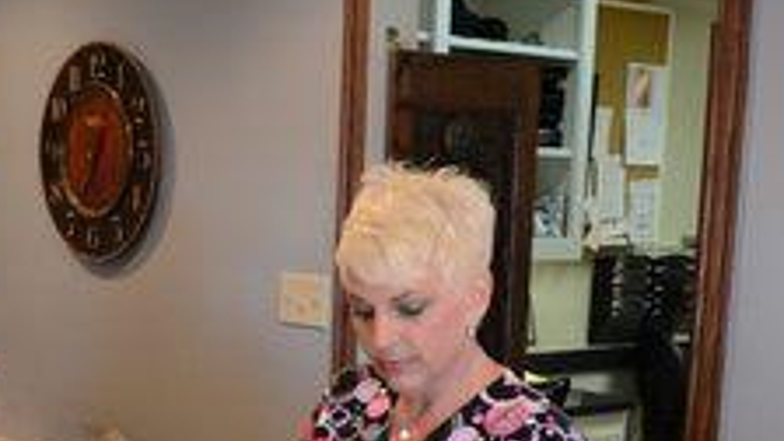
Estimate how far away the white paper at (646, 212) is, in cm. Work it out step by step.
Edge pixels: (645, 178), (644, 247)
Physical size: about 28.3 cm
Apparent size = sqrt((645 - 644)^2 + (247 - 178)^2) = 69 px
Focal length: about 1480 px
Depth = focal length * physical size / apparent size = 1480 * 28.3 / 69 = 607.0 cm
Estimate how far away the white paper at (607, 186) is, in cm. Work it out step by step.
Edge pixels: (608, 152), (606, 229)
Physical size: about 30.4 cm
Apparent size = sqrt((608 - 606)^2 + (229 - 152)^2) = 77 px
Depth = focal length * physical size / apparent size = 1480 * 30.4 / 77 = 584.3 cm
